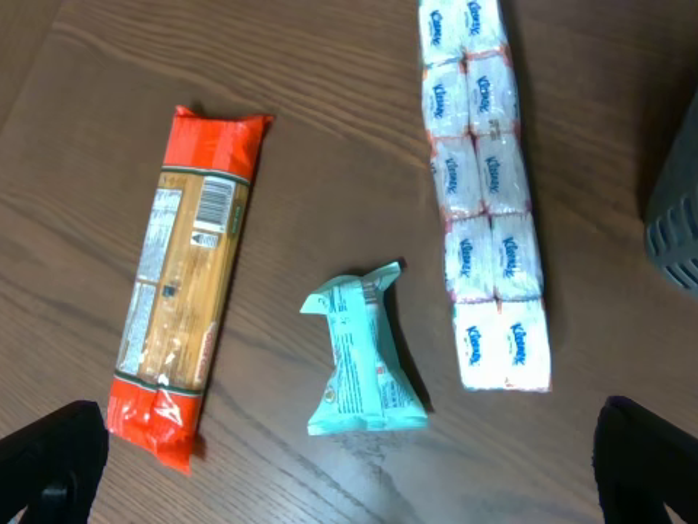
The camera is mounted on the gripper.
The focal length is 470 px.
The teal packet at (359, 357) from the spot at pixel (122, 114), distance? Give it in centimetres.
34.3 cm

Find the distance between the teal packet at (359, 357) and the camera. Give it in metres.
0.329 m

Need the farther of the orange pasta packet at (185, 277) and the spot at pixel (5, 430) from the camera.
the spot at pixel (5, 430)

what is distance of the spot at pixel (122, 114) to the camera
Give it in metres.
0.459 m

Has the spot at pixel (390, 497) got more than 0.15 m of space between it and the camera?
yep

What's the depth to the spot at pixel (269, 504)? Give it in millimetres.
375 mm

